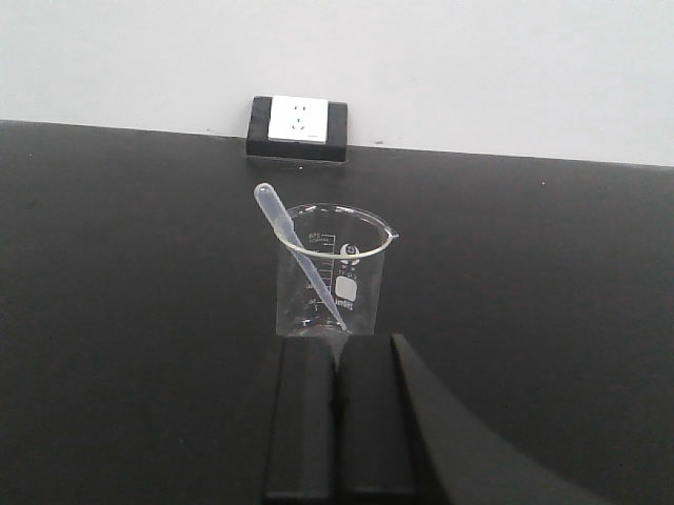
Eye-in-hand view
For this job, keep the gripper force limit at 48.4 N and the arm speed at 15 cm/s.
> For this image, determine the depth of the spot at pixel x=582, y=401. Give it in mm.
around 337 mm
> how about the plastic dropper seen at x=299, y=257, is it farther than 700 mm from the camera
no
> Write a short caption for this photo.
Dropper resting in a beaker on a black table
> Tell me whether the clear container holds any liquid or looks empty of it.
It looks empty of liquid.
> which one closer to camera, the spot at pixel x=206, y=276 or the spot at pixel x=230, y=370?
the spot at pixel x=230, y=370
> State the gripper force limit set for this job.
48.4 N
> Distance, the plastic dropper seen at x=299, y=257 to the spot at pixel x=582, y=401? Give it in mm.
around 207 mm
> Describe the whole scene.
A clear beaker with a plastic dropper leaning inside it stands on a dark surface. Behind it is a black box with a white power socket, in front of a pale wall. Dark gripper fingers reach in from the bottom of the view.
